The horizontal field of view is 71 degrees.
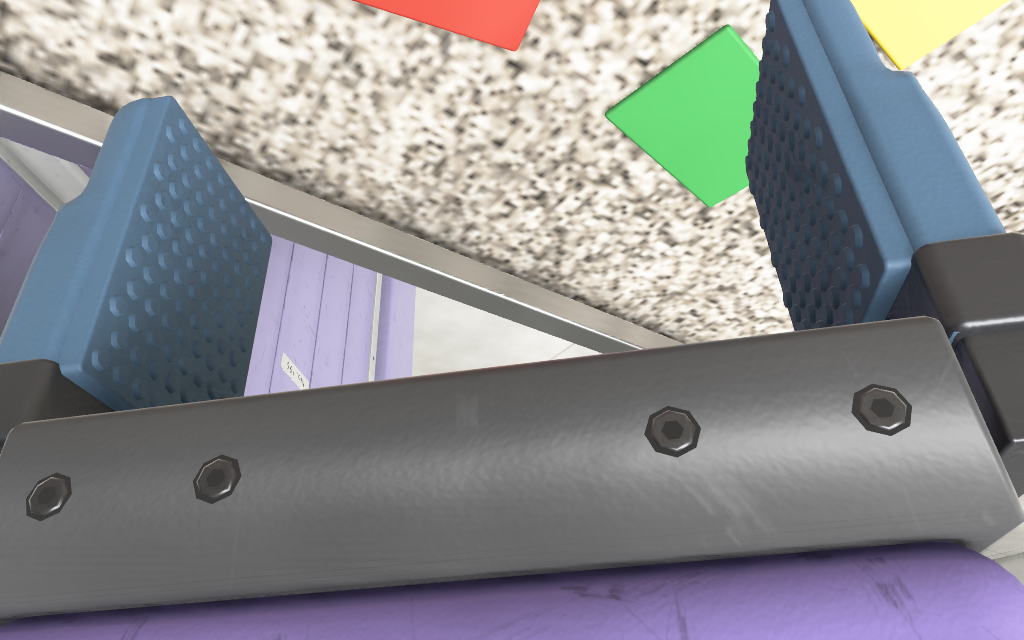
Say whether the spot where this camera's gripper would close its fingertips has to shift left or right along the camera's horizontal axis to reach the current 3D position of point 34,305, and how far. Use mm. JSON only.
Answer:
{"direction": "left", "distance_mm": 58}

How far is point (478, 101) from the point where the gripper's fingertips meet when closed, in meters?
0.13

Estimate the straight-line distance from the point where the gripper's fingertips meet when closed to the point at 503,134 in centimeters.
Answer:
13.7

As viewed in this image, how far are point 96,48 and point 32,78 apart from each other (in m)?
0.03

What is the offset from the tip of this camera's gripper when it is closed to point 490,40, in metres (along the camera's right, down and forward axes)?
(-0.001, -0.054, 0.096)

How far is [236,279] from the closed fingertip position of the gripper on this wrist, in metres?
0.05

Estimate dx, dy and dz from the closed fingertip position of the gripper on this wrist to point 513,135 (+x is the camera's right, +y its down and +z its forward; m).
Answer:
(0.006, -0.034, 0.133)

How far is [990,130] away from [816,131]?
0.23 meters

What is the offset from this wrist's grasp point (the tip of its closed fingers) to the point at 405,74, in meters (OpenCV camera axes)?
(-0.030, -0.048, 0.109)

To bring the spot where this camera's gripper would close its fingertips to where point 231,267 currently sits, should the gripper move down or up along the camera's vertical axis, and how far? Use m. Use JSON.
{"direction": "down", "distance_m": 0.024}

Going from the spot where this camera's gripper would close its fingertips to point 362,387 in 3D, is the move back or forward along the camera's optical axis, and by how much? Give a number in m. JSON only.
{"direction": "back", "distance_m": 0.055}

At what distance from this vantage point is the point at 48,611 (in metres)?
0.07

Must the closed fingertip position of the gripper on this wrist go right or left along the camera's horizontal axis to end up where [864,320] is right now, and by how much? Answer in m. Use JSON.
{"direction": "right", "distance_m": 0.048}

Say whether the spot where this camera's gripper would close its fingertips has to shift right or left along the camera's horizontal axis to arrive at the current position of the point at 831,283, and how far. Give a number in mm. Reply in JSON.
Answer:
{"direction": "right", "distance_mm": 48}

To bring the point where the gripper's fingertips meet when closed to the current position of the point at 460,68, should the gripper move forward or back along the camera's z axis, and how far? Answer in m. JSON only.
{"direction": "forward", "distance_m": 0.108}

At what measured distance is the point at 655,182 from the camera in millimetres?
283

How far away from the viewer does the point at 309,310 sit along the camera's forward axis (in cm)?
83.4

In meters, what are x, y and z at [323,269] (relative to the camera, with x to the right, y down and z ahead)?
(-0.236, -0.063, 0.893)

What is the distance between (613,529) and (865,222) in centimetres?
4.8

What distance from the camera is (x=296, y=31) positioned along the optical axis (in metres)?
0.22
